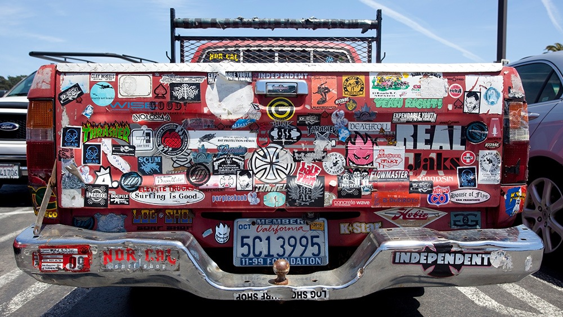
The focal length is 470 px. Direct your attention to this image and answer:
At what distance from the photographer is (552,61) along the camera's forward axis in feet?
15.7

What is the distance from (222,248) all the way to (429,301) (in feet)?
5.96

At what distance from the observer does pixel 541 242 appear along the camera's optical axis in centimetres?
263

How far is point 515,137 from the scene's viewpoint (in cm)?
287

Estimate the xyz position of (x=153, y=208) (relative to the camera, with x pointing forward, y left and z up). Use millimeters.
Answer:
(2834, 780, -303)

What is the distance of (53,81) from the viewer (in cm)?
278

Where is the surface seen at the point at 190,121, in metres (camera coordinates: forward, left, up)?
(2.82, 0.55, 0.23)

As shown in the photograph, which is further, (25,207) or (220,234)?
(25,207)

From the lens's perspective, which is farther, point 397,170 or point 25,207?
point 25,207

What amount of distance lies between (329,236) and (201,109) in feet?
3.71

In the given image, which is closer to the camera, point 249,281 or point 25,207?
point 249,281

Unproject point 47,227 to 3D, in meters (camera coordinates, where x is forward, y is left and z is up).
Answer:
(2.76, 1.39, -0.41)

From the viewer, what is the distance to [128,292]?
3.94 metres

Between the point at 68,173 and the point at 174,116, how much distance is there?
2.39 ft

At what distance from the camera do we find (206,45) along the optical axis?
518cm

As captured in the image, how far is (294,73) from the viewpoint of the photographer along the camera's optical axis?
282 cm

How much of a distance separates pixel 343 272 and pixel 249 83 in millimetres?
1261

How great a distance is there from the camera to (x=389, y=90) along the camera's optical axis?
2.82 meters

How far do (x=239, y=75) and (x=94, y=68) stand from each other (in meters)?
0.87

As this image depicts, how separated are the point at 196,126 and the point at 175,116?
0.45ft

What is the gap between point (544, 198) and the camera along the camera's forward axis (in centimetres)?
452
